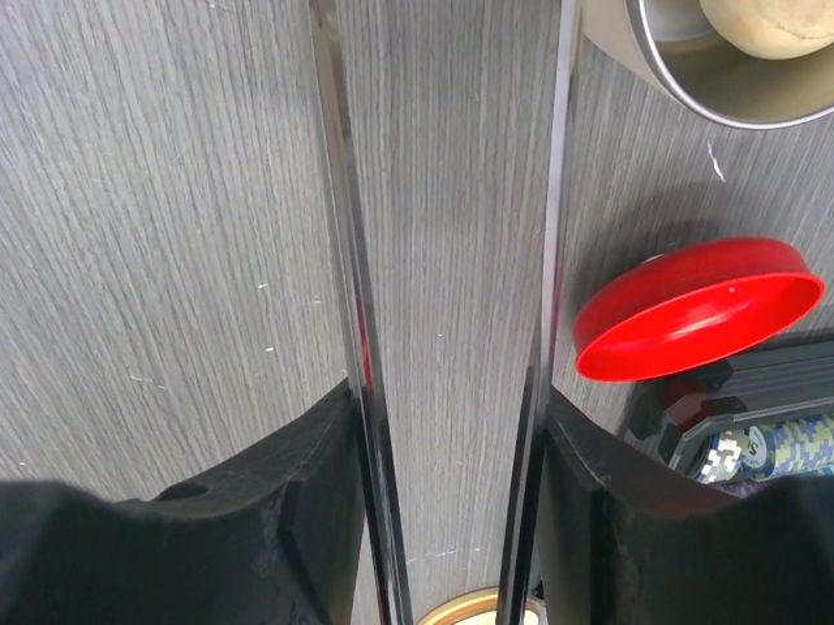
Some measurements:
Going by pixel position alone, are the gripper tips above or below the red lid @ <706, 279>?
below
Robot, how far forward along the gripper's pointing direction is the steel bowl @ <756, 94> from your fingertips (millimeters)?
79 millimeters
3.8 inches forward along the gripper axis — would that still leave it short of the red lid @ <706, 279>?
no
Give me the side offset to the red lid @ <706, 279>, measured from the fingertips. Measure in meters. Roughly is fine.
right by 0.10 meters
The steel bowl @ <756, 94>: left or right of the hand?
right
